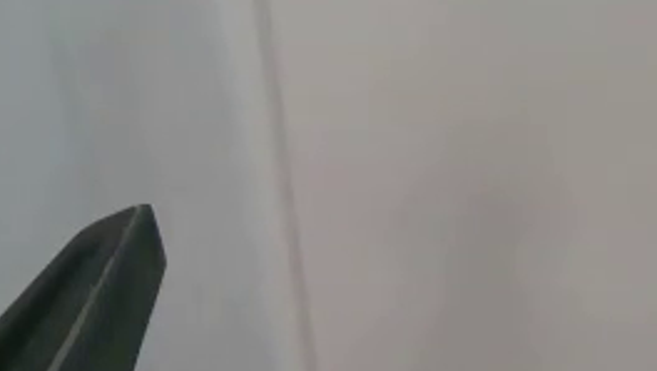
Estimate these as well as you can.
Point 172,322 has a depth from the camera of 61 centimeters.
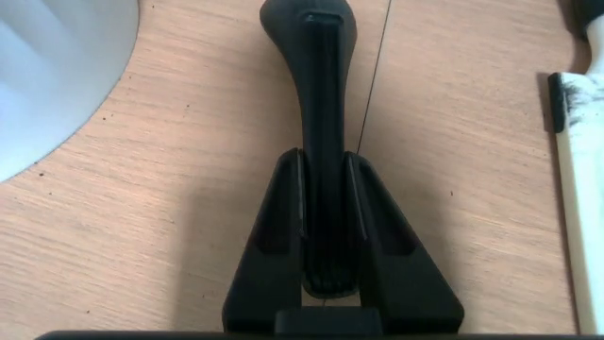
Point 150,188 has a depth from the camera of 15 centimeters.
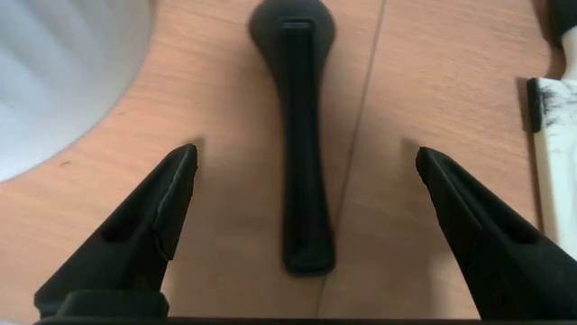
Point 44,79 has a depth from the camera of 12 centimeters.
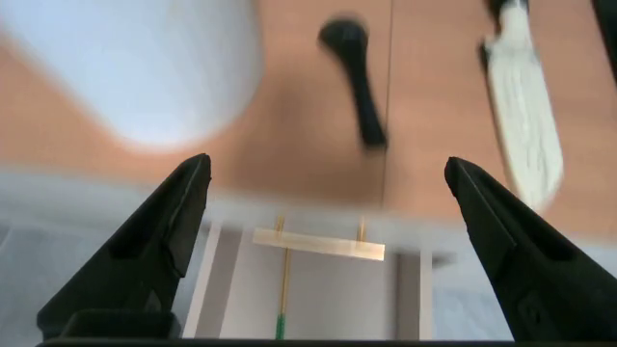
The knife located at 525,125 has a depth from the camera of 31 centimeters.
